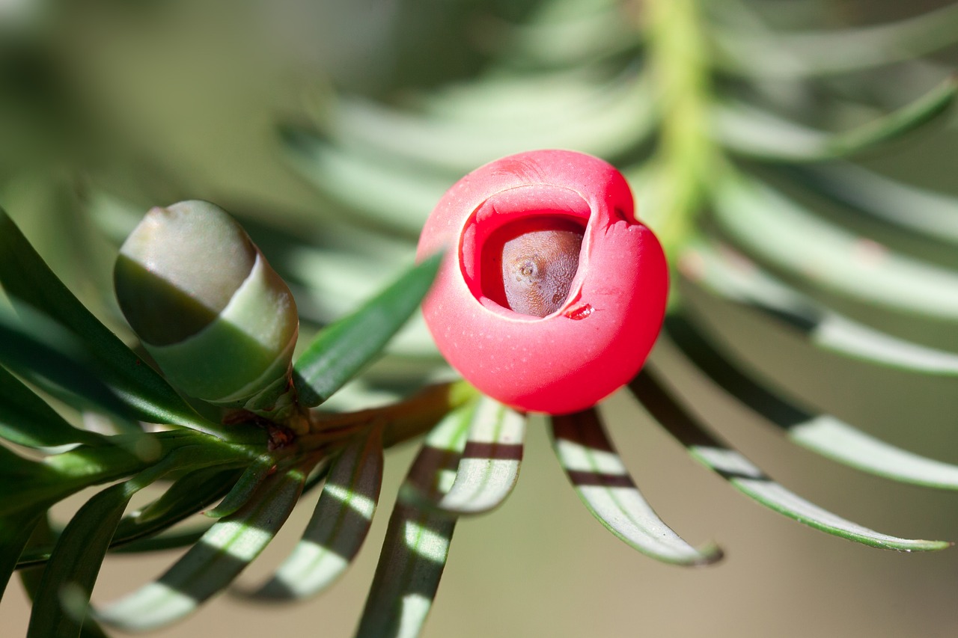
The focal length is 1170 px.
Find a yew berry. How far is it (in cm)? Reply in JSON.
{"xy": [544, 280], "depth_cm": 4.7}
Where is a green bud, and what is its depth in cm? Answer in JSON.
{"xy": [207, 304], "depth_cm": 4.1}
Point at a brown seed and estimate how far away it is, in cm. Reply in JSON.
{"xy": [533, 263], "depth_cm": 4.7}
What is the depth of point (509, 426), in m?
0.051
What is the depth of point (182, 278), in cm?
4.1
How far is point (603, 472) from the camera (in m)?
0.050
